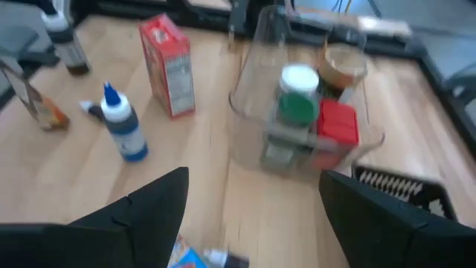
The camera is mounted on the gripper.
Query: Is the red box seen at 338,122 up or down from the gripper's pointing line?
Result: down
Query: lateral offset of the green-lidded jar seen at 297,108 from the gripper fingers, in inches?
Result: right 2.1
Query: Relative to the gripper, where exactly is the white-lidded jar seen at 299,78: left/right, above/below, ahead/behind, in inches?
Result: right 2.5, up 0.7, forward 7.5
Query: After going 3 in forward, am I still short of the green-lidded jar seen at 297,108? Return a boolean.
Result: true
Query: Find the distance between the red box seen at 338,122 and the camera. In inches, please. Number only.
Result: 11.1
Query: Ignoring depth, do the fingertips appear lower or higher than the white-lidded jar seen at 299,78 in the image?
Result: lower
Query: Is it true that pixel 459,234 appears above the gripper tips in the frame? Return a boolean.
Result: false
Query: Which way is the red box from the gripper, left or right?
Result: right
